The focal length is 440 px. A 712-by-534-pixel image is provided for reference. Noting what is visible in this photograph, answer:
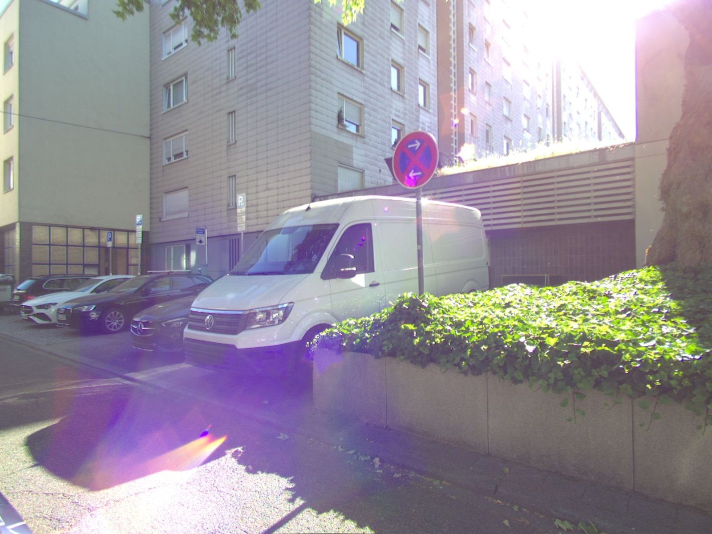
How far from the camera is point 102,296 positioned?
1098 centimetres

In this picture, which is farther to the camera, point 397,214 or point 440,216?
point 440,216

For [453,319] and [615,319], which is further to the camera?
[453,319]

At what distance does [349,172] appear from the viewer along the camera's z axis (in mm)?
18346

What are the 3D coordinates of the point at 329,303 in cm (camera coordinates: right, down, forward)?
(-35, 45, 567)

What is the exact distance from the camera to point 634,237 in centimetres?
1107

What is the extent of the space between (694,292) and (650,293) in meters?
0.37

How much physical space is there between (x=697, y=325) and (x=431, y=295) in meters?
4.35

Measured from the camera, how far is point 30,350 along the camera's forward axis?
9051 millimetres

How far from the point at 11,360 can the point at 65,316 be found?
2767mm

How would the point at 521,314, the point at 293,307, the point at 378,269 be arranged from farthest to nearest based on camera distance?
1. the point at 378,269
2. the point at 293,307
3. the point at 521,314

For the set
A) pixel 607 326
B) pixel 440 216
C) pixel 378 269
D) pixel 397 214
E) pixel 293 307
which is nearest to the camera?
pixel 607 326

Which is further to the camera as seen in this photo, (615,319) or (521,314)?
(521,314)

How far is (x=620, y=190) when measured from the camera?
1053cm

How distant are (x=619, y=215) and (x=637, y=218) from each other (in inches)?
16.5

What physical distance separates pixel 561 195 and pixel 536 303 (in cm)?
753

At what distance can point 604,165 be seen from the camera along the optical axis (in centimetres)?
1071

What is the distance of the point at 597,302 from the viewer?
440 cm

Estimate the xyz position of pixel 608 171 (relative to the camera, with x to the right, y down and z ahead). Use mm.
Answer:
(5871, -2158, 10674)

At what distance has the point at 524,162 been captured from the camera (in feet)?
38.3

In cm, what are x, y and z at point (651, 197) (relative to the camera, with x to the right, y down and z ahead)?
(644, -147, 1007)

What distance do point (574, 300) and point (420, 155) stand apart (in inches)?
96.8

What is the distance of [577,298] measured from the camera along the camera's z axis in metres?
4.57
